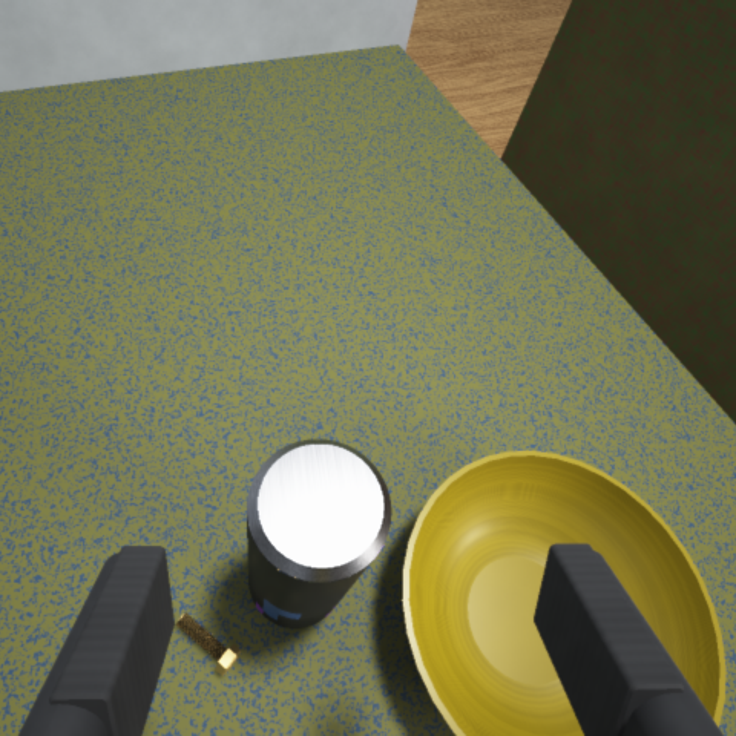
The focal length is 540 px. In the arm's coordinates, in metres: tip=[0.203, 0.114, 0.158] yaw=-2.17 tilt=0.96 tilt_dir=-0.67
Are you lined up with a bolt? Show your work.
Bolt: at (209, 643)
Going straight down, the gripper lands at: (297, 656)
Offset right in the image: about -0.045 m
Offset up in the image: about 0.006 m
Image right, in the arm's axes = (cos(yaw), sin(yaw)) = (cos(-2.17), sin(-2.17)) = (-0.564, -0.826)
Image up, in the arm's axes = (-sin(yaw), cos(yaw)) = (0.826, -0.564)
Move = offset right * image right + offset up * image up = -0.045 * (-0.564, -0.826) + 0.006 * (0.826, -0.564) = (0.030, 0.034) m
Goal = tip + move = (0.203, 0.114) + (0.030, 0.034) = (0.233, 0.148) m
Distance to move = sqrt(0.030^2 + 0.034^2) = 0.045 m
Lined up (within 0.02 m)? 0.045 >= 0.02, so no
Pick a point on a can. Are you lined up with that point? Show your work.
Can: at (313, 529)
Going straight down, the gripper lands at: (297, 656)
Offset right in the image: about -0.004 m
Offset up in the image: about 0.029 m
Image right, in the arm's axes = (cos(yaw), sin(yaw)) = (cos(-2.17), sin(-2.17)) = (-0.564, -0.826)
Image up, in the arm's axes = (-sin(yaw), cos(yaw)) = (0.826, -0.564)
Move = offset right * image right + offset up * image up = -0.004 * (-0.564, -0.826) + 0.029 * (0.826, -0.564) = (0.026, -0.013) m
Goal = tip + move = (0.203, 0.114) + (0.026, -0.013) = (0.229, 0.101) m
Distance to move = sqrt(0.026^2 + (-0.013)^2) = 0.029 m
Lined up (within 0.02 m)? 0.029 >= 0.02, so no
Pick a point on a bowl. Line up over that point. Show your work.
Bowl: at (497, 584)
Going straight down, the gripper lands at: (297, 656)
Offset right in the image: about 0.116 m
Offset up in the image: about 0.036 m
Image right, in the arm's axes = (cos(yaw), sin(yaw)) = (cos(-2.17), sin(-2.17)) = (-0.564, -0.826)
Image up, in the arm's axes = (-sin(yaw), cos(yaw)) = (0.826, -0.564)
Move = offset right * image right + offset up * image up = 0.116 * (-0.564, -0.826) + 0.036 * (0.826, -0.564) = (-0.036, -0.116) m
Goal = tip + move = (0.203, 0.114) + (-0.036, -0.116) = (0.167, -0.002) m
Distance to move = sqrt((-0.036)^2 + (-0.116)^2) = 0.121 m
Lined up before moving (within 0.02 m)? 0.121 >= 0.02, so no
